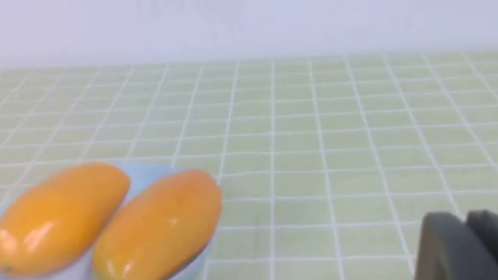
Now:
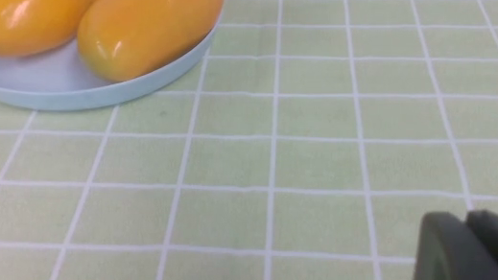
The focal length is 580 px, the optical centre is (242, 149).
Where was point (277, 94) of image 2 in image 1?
out of view
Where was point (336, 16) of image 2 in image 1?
[322, 215]
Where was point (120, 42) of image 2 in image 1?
[129, 264]
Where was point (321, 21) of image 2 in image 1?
[310, 221]
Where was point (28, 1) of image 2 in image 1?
[48, 226]
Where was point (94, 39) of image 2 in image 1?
[106, 261]
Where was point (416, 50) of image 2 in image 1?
[397, 247]
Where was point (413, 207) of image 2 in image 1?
out of view
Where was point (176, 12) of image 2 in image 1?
[178, 229]
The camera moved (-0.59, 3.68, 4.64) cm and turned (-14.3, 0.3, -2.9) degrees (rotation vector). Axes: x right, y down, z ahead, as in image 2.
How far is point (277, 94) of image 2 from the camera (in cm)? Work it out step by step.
In image 1: out of view, so can't triangulate
Depth ≈ 37.2 cm
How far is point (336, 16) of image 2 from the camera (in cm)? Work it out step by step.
In image 1: (322, 215)
Lens distortion: small
Without the rotation = (322, 215) rotated by (14.3, -0.3, 2.9) degrees = (319, 73)
Parallax in y = 73 − 16 = 57 px
Pixels from centre = 73 − 149 = -76 px
Depth = (focal length × move down − pixels from centre × move ahead) / parallax = (580 × 3.68 − (-76) × 4.64) / 57 = (2134.4 − (-352.64)) / 57 = 2487.04 / 57 = 43.6 cm
